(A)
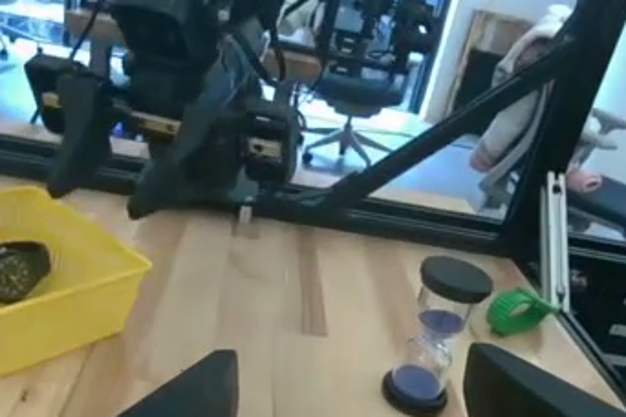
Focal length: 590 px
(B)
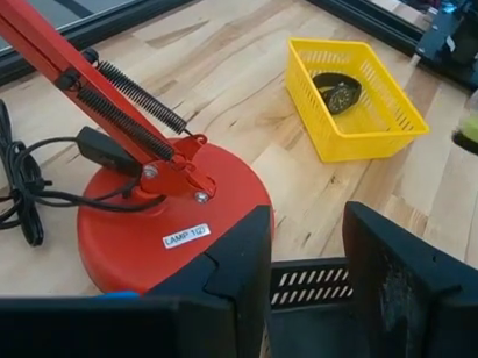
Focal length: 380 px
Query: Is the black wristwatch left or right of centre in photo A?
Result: left
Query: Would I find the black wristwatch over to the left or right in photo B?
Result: right
